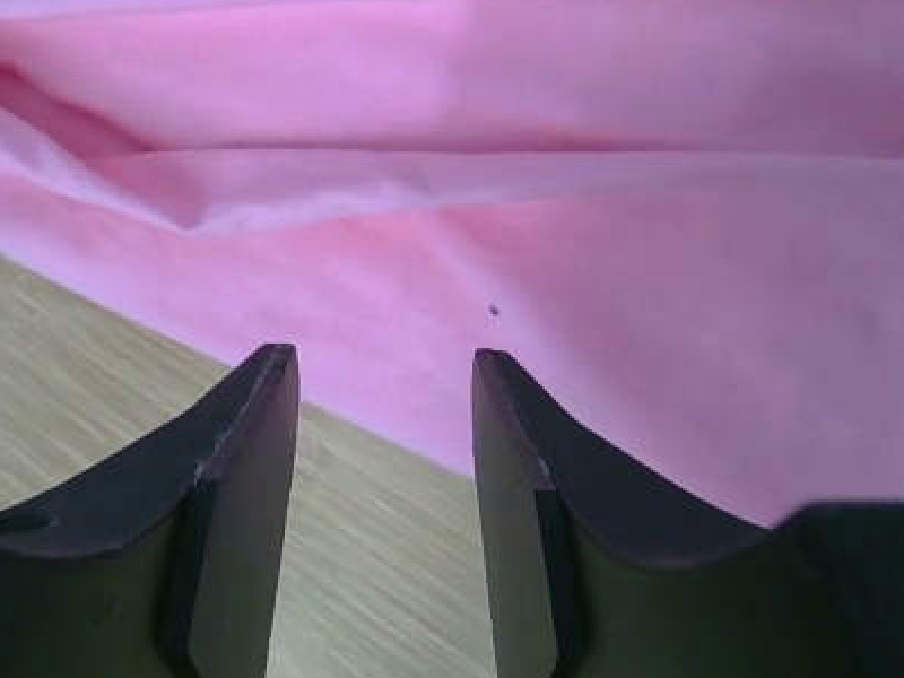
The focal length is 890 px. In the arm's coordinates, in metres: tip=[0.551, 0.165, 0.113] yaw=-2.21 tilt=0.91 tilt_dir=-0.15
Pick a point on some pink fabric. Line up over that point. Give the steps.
Pink fabric: pixel (389, 44)
Spot straight below the gripper: (568, 296)
Error right in the image: about -0.050 m
Error up in the image: about 0.066 m
Image right, in the arm's axes = (cos(yaw), sin(yaw)) = (cos(-2.21), sin(-2.21)) = (-0.597, -0.803)
Image up, in the arm's axes = (-sin(yaw), cos(yaw)) = (0.803, -0.597)
Move = error right * image right + error up * image up = -0.050 * (-0.597, -0.803) + 0.066 * (0.803, -0.597) = (0.083, 0.001) m
Target = tip + move = (0.551, 0.165) + (0.083, 0.001) = (0.634, 0.166) m
Length of the move = sqrt(0.083^2 + 0.001^2) = 0.083 m
Lined up before moving (within 0.02 m)? 0.083 >= 0.02, so no
